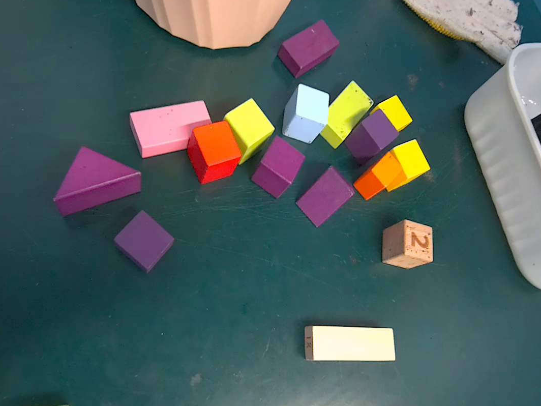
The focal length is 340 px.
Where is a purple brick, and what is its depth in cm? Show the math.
Position in the image: (313, 44)
Edge pixels: (298, 33), (318, 64)
Apparent size = sqrt((318 - 298)^2 + (64 - 33)^2) = 37 px
True size ≈ 3.3 cm
Distance from the camera = focal length * true size / apparent size = 340 * 3.3 / 37 = 30.3 cm
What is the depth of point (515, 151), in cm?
33.0
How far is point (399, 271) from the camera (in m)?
0.315
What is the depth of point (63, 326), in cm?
22.5
